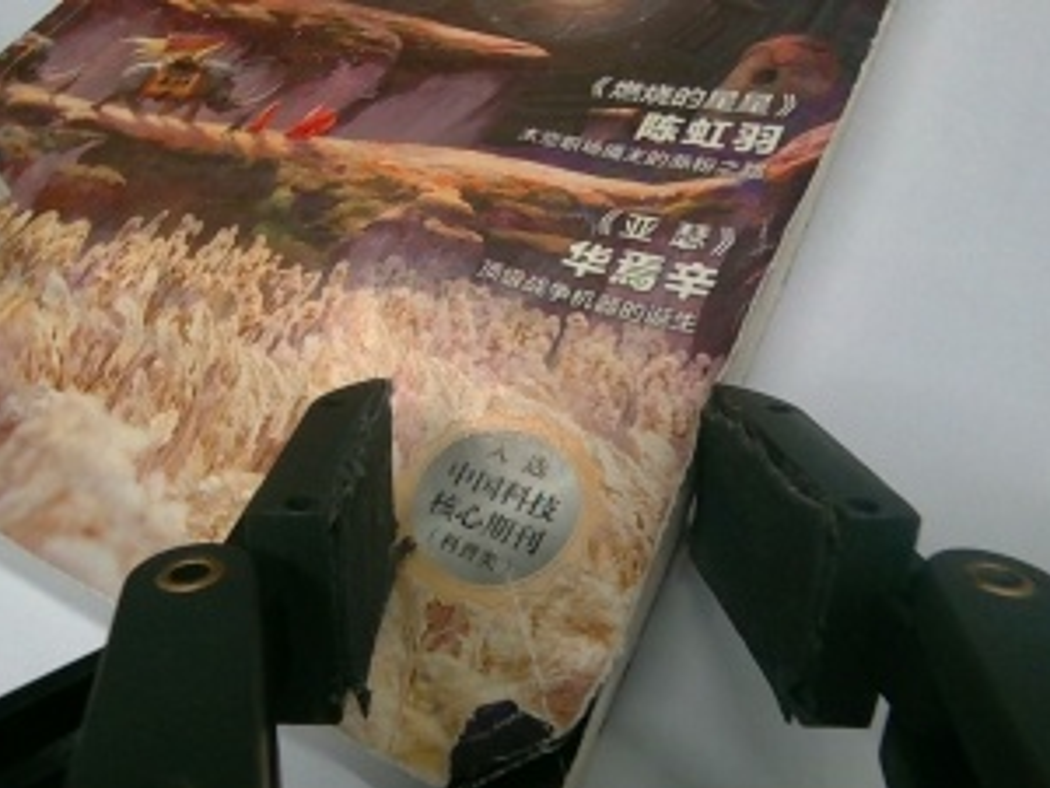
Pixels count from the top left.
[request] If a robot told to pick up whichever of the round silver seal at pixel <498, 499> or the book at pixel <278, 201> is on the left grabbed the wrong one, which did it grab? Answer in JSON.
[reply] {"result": "the round silver seal"}
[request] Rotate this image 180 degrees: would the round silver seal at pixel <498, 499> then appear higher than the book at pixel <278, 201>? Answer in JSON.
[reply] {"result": "yes"}
